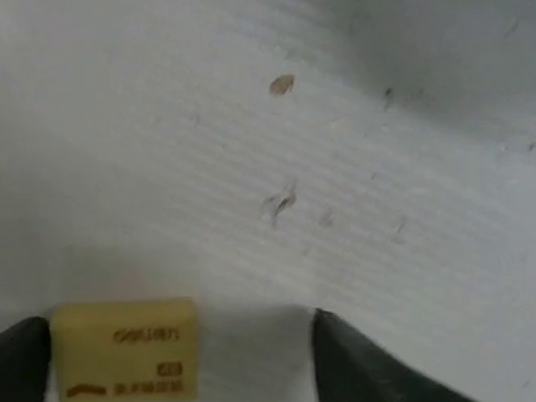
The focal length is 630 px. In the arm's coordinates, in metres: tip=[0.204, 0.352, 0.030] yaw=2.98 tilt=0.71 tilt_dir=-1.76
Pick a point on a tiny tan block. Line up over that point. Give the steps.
Tiny tan block: at (120, 351)
Spot straight below the gripper: (180, 330)
Gap right in the image ≈ -0.014 m
Gap up in the image ≈ -0.002 m
Image right, in the arm's axes = (cos(yaw), sin(yaw)) = (cos(2.98), sin(2.98)) = (-0.987, 0.161)
Image up, in the arm's axes = (-sin(yaw), cos(yaw)) = (-0.161, -0.987)
Move = gap right * image right + gap up * image up = -0.014 * (-0.987, 0.161) + (-0.002) * (-0.161, -0.987) = (0.014, 0.000) m
New position = tip + move = (0.204, 0.352) + (0.014, 0.000) = (0.218, 0.352) m
Length of the move = sqrt(0.014^2 + 0.000^2) = 0.014 m
Lined up before moving (within 0.02 m)? 0.014 < 0.02, so yes
